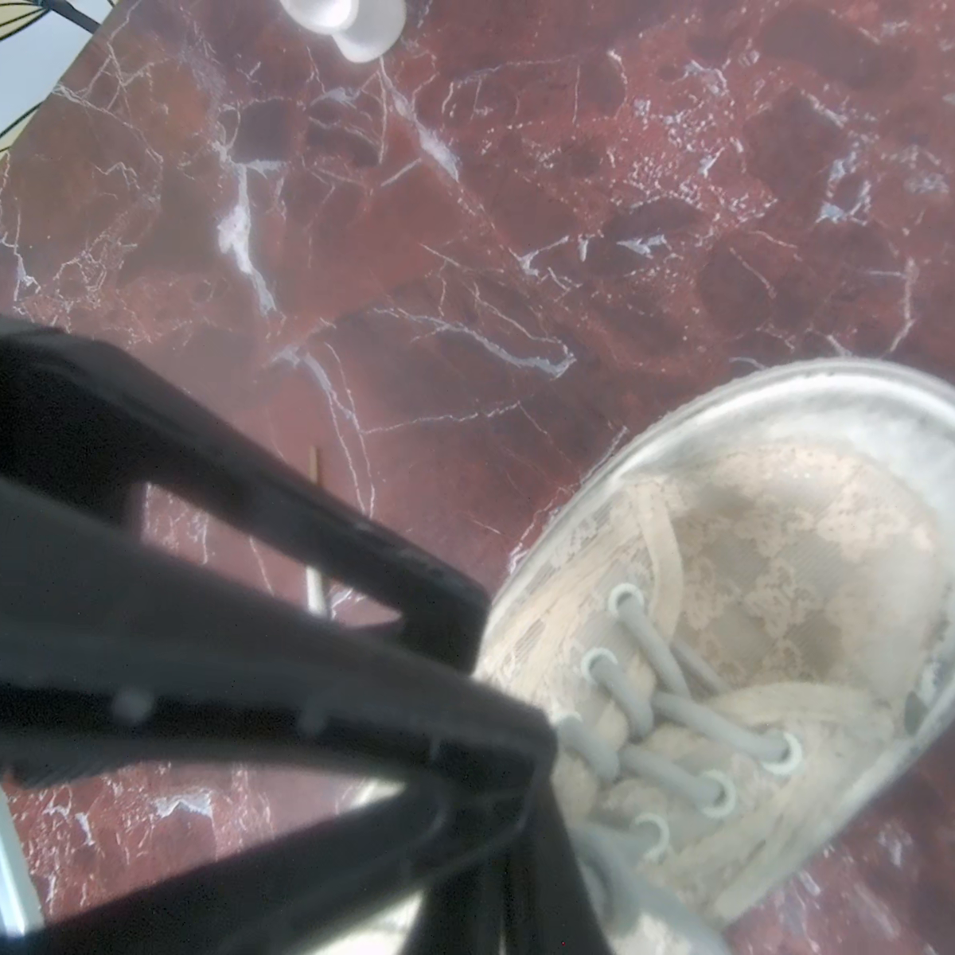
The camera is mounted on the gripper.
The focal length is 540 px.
1. Seen by the camera, which item is not farther right, the marble or the shoe?
the marble
2. Would a small leftward shift of the gripper, as seen by the wrist camera, take it toward or away from the shoe?
away from
3. Would the marble need a longer hook than the shoe to pull it in to the camera?
yes
